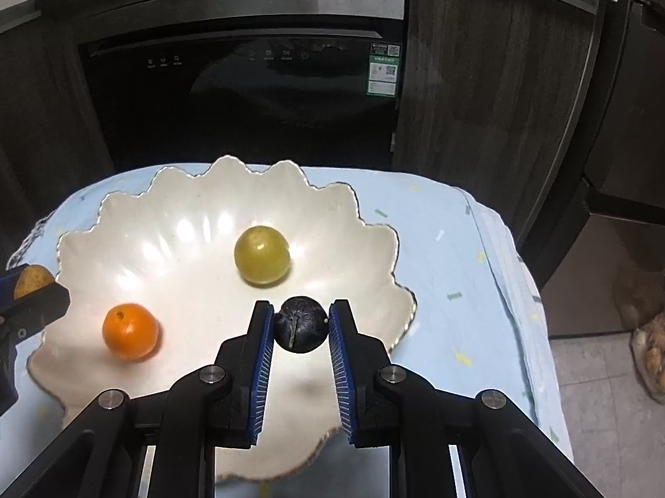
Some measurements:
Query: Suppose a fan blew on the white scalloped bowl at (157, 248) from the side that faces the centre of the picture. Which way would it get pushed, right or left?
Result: left
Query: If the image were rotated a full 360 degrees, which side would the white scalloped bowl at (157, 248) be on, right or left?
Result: left
